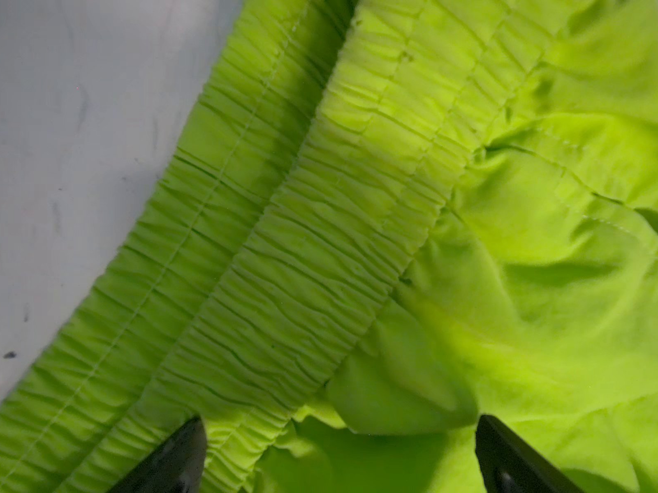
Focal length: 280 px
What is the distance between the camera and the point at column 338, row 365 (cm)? The point at column 338, row 365 sits about 9.3 centimetres away.
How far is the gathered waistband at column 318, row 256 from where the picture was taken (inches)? About 3.4 inches.
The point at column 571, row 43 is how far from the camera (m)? The point at column 571, row 43 sits about 0.086 metres away.
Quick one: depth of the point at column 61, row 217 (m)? Maybe 0.092 metres.
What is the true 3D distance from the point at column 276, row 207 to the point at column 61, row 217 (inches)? Best guess: 2.7 inches.
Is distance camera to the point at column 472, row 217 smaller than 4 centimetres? no
